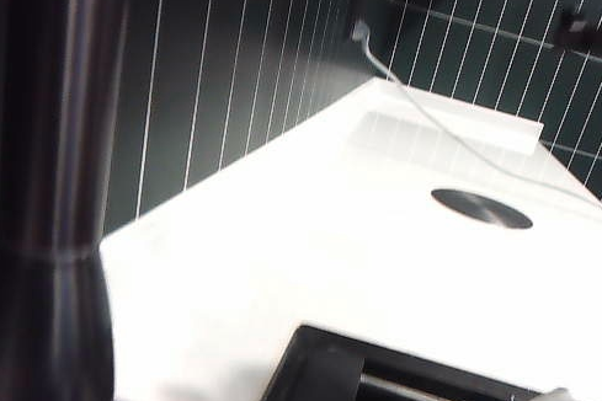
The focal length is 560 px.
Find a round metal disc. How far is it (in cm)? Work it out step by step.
Location: (472, 206)
Edge pixels: (432, 191), (531, 224)
Size in the image = sqrt((531 - 432)^2 + (224 - 191)^2) = 104 px
Actual size ≈ 16.4 cm
Distance = focal length * actual size / size in the image = 560 * 16.4 / 104 = 88.3 cm
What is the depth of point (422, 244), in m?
0.657
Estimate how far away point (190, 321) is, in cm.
38.4
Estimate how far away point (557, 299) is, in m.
0.609
